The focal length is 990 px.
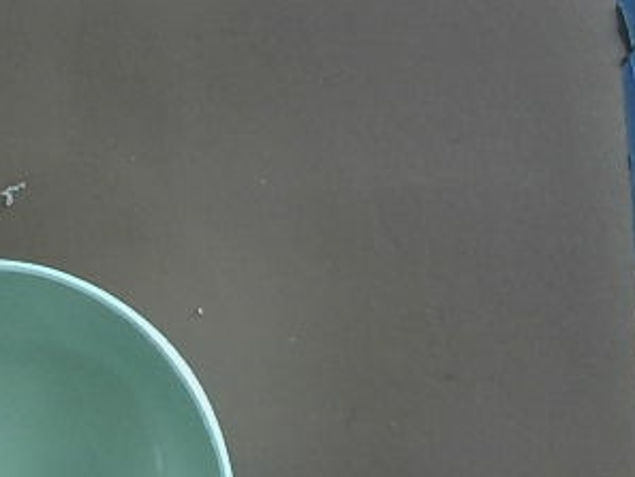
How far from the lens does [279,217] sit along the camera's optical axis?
31.2 centimetres

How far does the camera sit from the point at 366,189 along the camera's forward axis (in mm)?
309

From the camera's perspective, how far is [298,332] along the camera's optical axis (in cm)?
31.2

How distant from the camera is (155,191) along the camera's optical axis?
0.31 m

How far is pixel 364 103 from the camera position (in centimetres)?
30.9

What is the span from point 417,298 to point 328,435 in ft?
0.17

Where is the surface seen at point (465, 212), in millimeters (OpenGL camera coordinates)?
(45, 8, -308)

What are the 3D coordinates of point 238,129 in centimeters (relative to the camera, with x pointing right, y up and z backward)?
(-2.5, 3.5, -31.1)

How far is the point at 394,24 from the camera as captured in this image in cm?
30.7

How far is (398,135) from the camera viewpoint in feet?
1.01

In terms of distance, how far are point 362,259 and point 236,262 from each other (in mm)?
40

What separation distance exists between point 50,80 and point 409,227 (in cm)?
12.5

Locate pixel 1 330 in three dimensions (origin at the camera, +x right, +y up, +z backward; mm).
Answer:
(-96, -28, -296)

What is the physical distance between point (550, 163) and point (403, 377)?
79 millimetres

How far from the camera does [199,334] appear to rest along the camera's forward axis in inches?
12.38

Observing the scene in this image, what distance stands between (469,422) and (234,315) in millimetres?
79

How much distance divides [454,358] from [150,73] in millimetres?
130

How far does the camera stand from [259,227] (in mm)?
312
